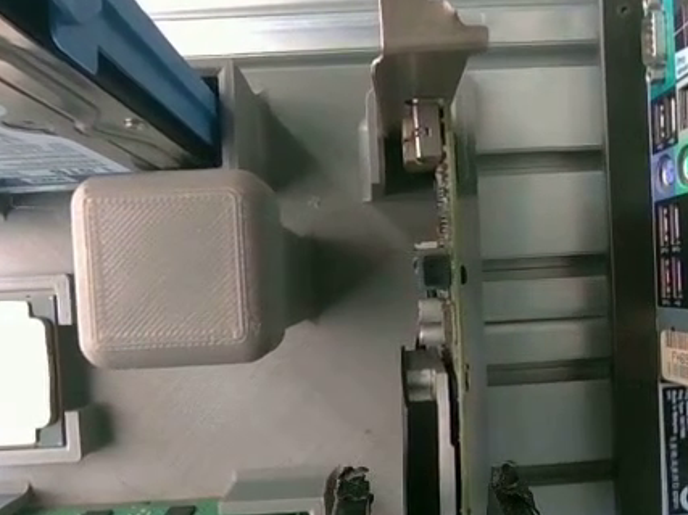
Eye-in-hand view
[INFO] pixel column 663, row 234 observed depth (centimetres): 20.8
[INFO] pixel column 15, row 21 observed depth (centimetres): 10.1
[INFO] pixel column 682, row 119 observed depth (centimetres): 19.4
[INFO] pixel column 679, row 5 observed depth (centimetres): 19.3
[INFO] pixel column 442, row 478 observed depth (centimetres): 15.4
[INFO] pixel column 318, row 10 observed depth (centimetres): 24.4
